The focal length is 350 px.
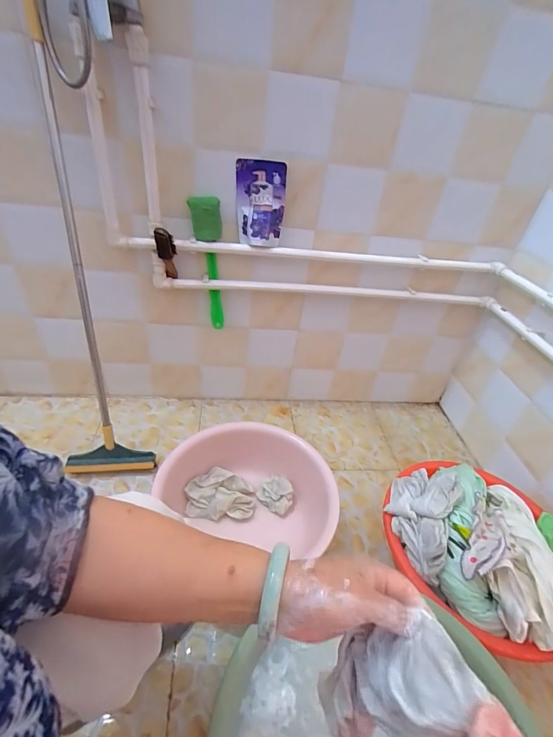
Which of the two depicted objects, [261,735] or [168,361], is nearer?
[261,735]

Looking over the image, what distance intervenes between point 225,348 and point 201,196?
1.397 feet

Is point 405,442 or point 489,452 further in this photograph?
point 405,442

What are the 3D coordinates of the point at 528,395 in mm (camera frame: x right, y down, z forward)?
(662, 72, 928)

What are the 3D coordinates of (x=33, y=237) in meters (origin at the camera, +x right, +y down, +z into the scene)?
(-0.565, -0.305, 0.820)

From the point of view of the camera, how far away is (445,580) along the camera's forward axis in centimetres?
64.5

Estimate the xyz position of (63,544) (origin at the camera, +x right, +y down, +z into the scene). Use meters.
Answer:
(-0.170, 0.140, 0.281)

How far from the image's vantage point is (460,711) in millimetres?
238

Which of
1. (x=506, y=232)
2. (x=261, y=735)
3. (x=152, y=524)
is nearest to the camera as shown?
(x=152, y=524)

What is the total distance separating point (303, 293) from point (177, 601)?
2.585 ft

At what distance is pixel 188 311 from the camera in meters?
0.960

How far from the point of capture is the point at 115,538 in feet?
0.989

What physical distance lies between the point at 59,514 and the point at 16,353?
87.6 centimetres

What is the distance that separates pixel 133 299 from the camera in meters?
0.925

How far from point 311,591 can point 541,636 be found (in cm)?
55.7

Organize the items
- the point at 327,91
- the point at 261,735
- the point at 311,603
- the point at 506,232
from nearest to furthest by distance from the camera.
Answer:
the point at 311,603, the point at 261,735, the point at 327,91, the point at 506,232

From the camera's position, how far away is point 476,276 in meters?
0.993

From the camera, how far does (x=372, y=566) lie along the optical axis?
0.315 m

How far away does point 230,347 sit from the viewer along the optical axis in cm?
106.7

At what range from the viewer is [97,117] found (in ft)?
2.210

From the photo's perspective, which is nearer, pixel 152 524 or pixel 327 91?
pixel 152 524

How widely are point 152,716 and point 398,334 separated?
103.1 centimetres

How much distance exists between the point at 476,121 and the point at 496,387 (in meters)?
0.693
